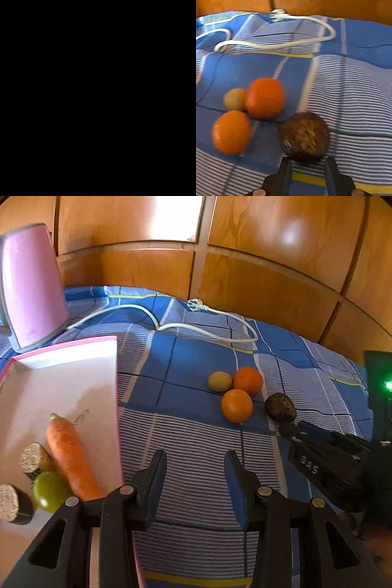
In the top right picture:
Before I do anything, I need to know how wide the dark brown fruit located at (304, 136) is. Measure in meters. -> 0.038
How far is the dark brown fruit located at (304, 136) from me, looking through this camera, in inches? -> 4.6
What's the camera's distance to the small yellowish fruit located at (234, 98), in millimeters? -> 150
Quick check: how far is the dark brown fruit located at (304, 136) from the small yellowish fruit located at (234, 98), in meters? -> 0.083
